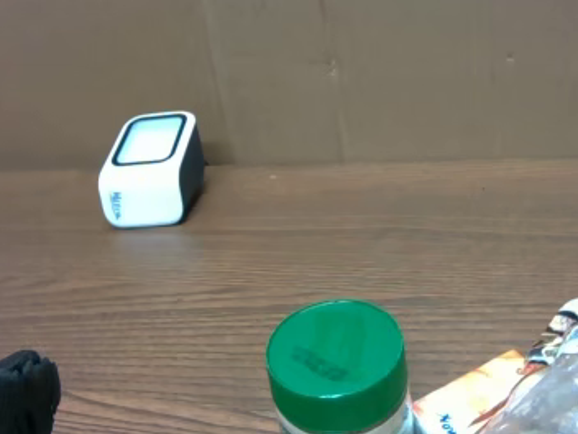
As far as I can tell, the white barcode scanner at (150, 178) is 22 inches from the camera.
For the white barcode scanner at (150, 178), the width is 4 inches.
